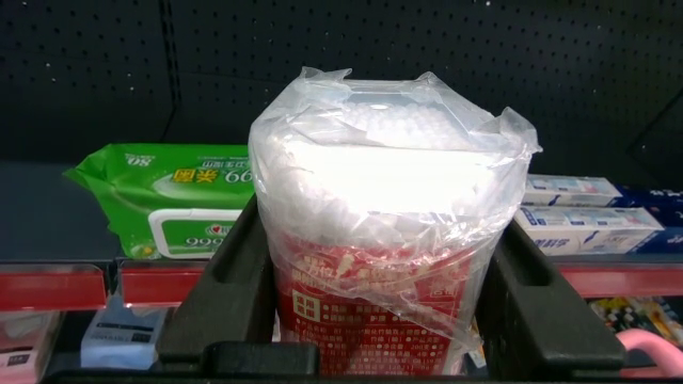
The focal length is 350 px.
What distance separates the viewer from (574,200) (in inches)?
16.31

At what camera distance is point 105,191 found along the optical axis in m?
0.228

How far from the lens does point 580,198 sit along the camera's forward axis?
1.366ft

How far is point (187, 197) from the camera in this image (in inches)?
9.24

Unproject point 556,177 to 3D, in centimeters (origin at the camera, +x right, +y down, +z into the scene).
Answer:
(27.8, -2.3, 44.1)

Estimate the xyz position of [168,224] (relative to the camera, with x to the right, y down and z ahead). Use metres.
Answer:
(-0.115, 0.020, 0.240)

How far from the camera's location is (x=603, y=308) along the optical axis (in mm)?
871

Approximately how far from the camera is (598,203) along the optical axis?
424mm

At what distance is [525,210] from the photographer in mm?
373

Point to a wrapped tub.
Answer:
(391, 224)

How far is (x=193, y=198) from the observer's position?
0.773ft
